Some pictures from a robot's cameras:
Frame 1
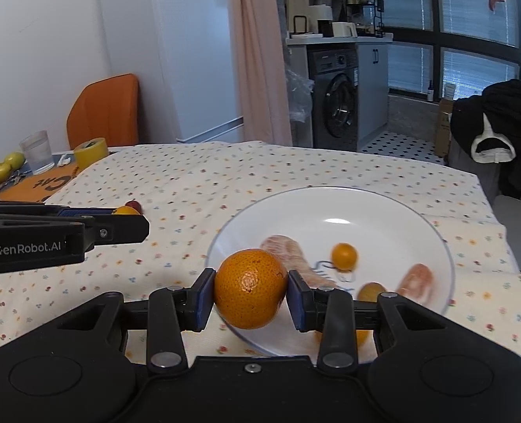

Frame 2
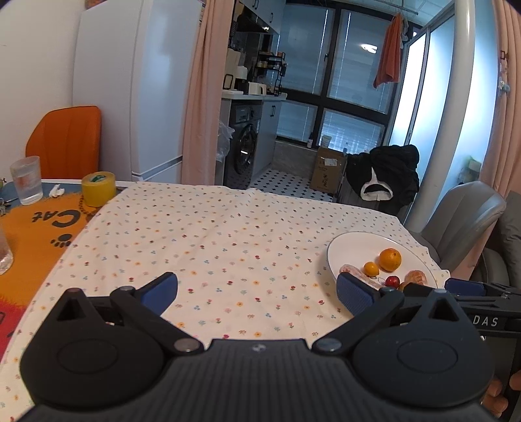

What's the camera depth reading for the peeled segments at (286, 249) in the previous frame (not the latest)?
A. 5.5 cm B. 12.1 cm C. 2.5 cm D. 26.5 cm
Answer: D.
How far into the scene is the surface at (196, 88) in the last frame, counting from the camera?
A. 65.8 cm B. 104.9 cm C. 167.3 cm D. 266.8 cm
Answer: B.
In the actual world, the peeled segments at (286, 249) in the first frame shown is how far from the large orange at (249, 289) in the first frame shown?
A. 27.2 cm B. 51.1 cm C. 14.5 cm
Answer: C.
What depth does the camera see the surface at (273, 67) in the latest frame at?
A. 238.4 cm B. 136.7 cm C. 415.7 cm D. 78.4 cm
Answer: A.
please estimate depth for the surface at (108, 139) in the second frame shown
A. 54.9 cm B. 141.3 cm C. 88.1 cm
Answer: C.
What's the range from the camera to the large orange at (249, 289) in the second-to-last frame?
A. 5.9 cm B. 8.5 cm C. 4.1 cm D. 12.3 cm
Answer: D.
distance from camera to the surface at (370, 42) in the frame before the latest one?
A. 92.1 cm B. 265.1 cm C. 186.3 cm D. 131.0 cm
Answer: C.
